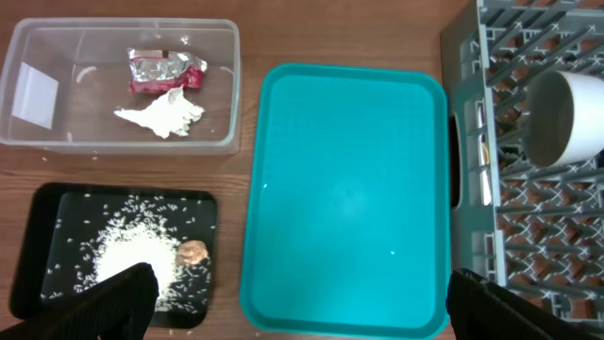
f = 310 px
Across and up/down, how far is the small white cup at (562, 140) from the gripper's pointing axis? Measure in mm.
Move the gripper 287 mm right and 45 mm down.
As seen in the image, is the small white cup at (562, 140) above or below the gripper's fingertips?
In the image, the small white cup at (562, 140) is above the gripper's fingertips.
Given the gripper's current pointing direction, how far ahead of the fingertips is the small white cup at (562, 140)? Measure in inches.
9.7 in or so.
